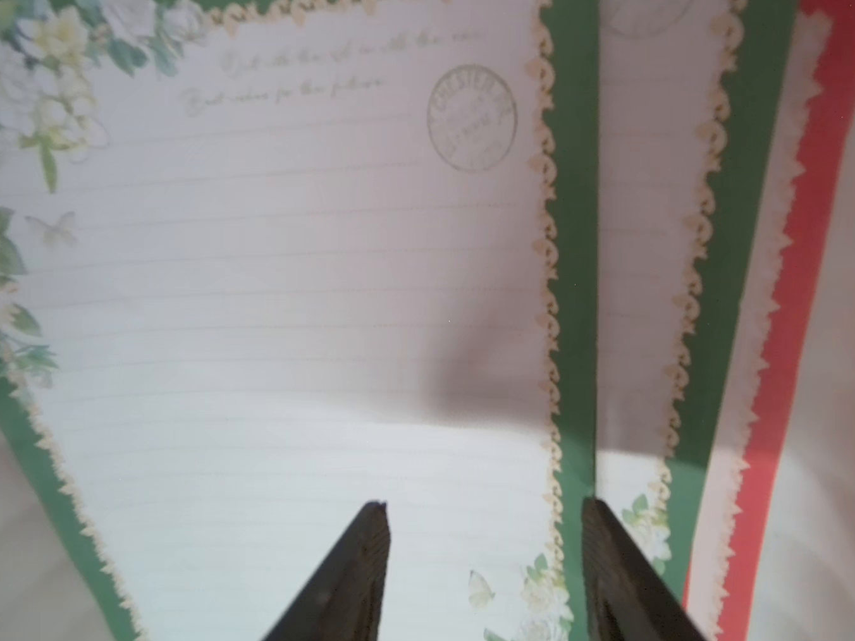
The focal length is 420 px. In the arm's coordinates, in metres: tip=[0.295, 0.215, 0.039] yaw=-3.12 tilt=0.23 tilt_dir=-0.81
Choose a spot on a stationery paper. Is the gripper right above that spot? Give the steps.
Stationery paper: pixel (249, 152)
Spot straight below the gripper: (505, 446)
Gap right in the picture ~ -0.060 m
Gap up in the picture ~ 0.073 m
Picture right, in the arm's axes = (cos(yaw), sin(yaw)) = (cos(-3.12), sin(-3.12)) = (-1.000, -0.022)
Picture up, in the arm's axes = (-sin(yaw), cos(yaw)) = (0.022, -1.000)
Move = gap right * picture right + gap up * picture up = -0.060 * (-1.000, -0.022) + 0.073 * (0.022, -1.000) = (0.062, -0.072) m
Target = tip + move = (0.295, 0.215) + (0.062, -0.072) = (0.357, 0.143) m
Length of the move = sqrt(0.062**2 + (-0.072)**2) = 0.095 m
Lined up (within 0.02 m)? 0.095 >= 0.02, so no
